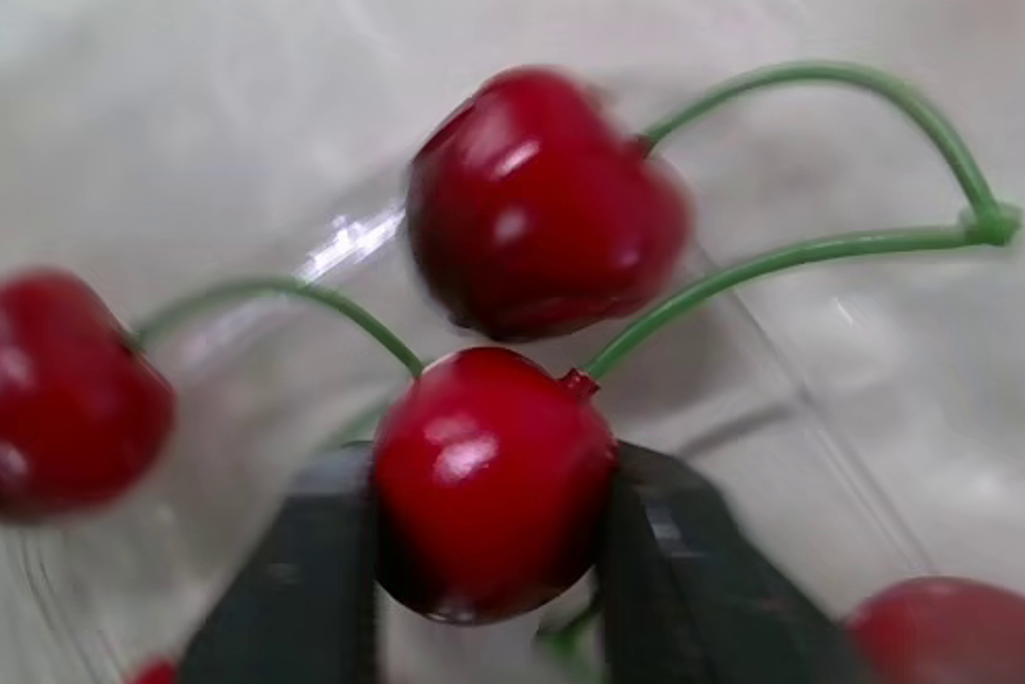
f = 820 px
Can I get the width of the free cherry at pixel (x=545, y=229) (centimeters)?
3.1 cm
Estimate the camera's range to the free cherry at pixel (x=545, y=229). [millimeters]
89 mm
